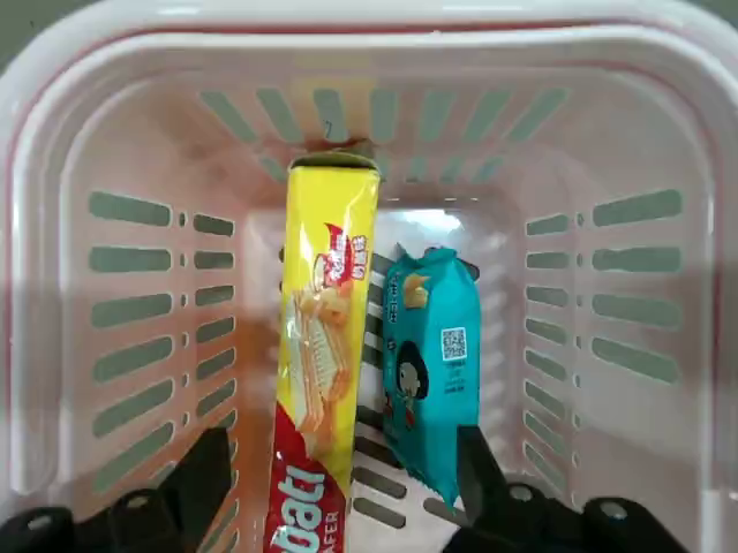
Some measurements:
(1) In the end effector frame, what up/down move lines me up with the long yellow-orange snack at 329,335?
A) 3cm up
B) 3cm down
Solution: A) 3cm up
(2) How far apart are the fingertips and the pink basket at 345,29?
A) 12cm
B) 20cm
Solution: A) 12cm
